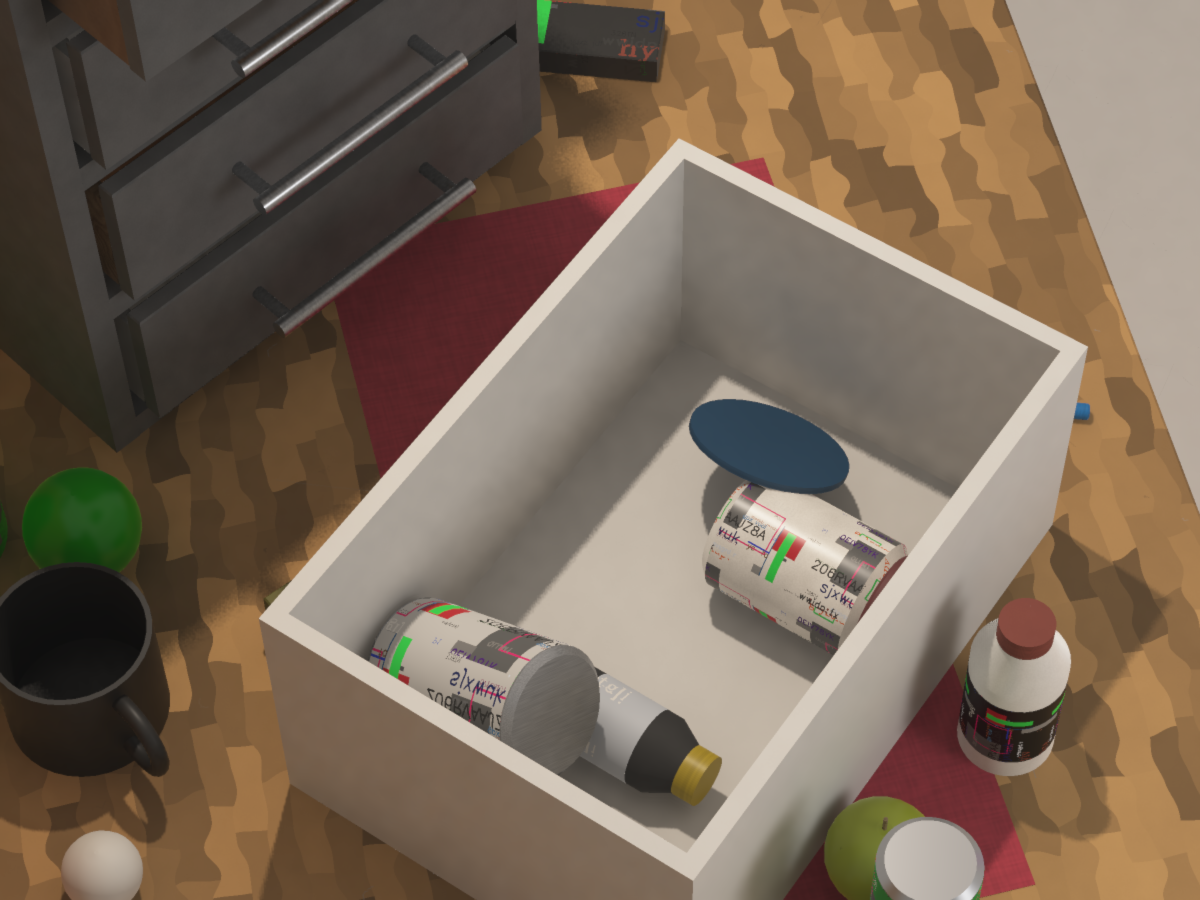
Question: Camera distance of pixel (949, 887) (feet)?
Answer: Pixel (949, 887) sits about 4.9 feet away.

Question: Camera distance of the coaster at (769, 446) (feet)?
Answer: The coaster at (769, 446) sits about 5.7 feet away.

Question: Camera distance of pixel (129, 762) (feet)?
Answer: Pixel (129, 762) sits about 5.5 feet away.

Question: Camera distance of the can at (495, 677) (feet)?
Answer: The can at (495, 677) sits about 5.2 feet away.

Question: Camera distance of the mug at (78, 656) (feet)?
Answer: The mug at (78, 656) sits about 5.7 feet away.

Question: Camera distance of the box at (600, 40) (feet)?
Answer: The box at (600, 40) sits about 6.4 feet away.

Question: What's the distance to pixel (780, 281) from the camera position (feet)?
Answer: The camera is 5.7 feet from pixel (780, 281).

